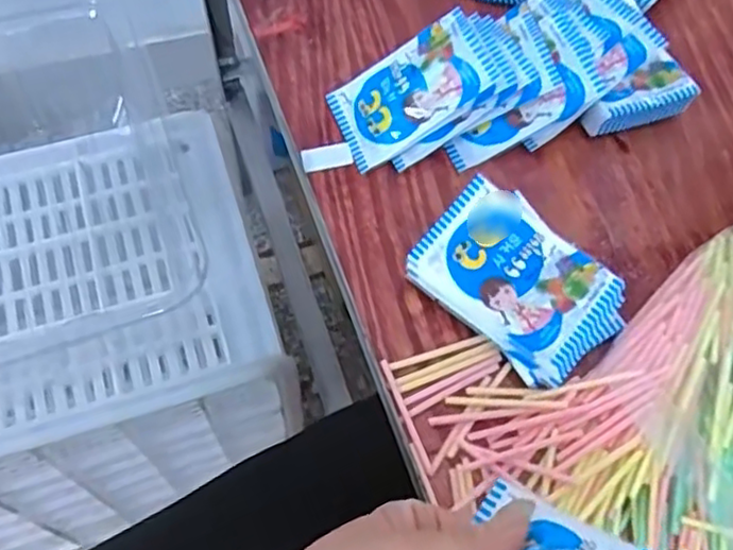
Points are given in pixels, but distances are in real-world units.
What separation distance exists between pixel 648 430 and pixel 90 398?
1.457ft

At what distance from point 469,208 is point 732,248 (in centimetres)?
14.6

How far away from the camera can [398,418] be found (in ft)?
1.243

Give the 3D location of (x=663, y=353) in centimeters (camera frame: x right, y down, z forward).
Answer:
(15.6, 4.1, 37.3)

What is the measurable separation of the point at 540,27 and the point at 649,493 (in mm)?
288

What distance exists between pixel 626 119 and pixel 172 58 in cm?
97.4

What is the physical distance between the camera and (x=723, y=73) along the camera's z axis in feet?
1.637

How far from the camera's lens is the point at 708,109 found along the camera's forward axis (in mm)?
484

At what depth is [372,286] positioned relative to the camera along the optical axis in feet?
1.391

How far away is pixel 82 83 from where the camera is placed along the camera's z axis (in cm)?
127.2

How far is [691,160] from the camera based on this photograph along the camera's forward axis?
0.467 metres

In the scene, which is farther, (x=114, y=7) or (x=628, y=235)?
(x=114, y=7)

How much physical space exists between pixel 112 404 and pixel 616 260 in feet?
1.371

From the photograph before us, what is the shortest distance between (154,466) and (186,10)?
2.477ft

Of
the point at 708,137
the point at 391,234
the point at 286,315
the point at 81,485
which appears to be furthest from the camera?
the point at 286,315

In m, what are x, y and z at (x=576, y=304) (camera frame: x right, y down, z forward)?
(0.118, 0.016, 0.397)

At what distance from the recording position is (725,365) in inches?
14.13

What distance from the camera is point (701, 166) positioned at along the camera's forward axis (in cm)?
46.5

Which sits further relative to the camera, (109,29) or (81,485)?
(109,29)

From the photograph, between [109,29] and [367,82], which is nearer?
[367,82]

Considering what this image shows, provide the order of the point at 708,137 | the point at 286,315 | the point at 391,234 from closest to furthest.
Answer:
the point at 391,234 < the point at 708,137 < the point at 286,315

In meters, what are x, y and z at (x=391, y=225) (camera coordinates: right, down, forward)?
(0.015, -0.030, 0.432)

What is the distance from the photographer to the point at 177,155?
738 mm
